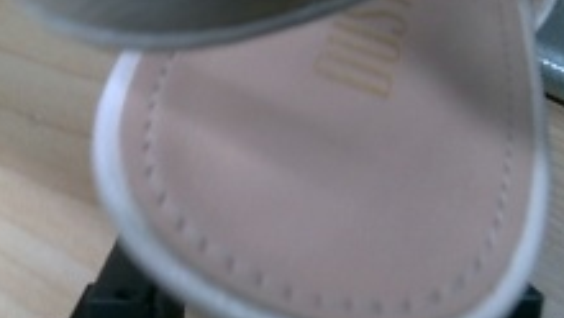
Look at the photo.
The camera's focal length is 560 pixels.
(1) Identify the one closer to the camera: the spot at pixel [73, 170] or the spot at pixel [260, 203].
(A) the spot at pixel [260, 203]
(B) the spot at pixel [73, 170]
Solution: A
(2) Distance, the spot at pixel [106, 57] to the spot at pixel [296, 250]?
(A) 4 inches
(B) 2 inches
Solution: A
(3) Report the depth value at the spot at pixel [296, 250].
(A) 3 inches
(B) 2 inches
Solution: A
(4) What depth does the camera see the spot at pixel [232, 244] at, in inches? A rough figure will do.
Solution: 3 inches
(5) From where the camera is, is the spot at pixel [34, 293] the more distant one compared to the spot at pixel [106, 57]?
(A) No
(B) Yes
Solution: A
(6) distance from camera to the spot at pixel [11, 219]?
(A) 3 inches
(B) 5 inches
Solution: B
